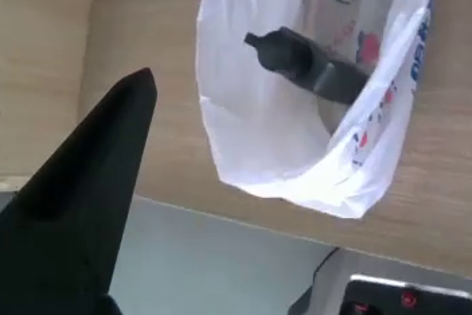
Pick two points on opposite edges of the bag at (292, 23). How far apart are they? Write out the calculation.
Actual size ≈ 20.3 cm
Opposite edges: (201, 8), (423, 46)
Apparent size = √((423 - 201)² + (46 - 8)²) = 225 px
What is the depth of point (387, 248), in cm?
39.9
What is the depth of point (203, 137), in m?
0.522
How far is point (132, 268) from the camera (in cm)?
158.2
